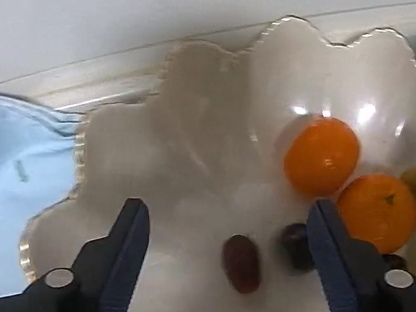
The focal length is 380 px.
1. how wide the reddish-brown grape at x=241, y=263 is in meters?
0.02
2. How much is the distance from the reddish-brown grape at x=241, y=263 to the scalloped white bowl at x=123, y=136 in meters?
0.09
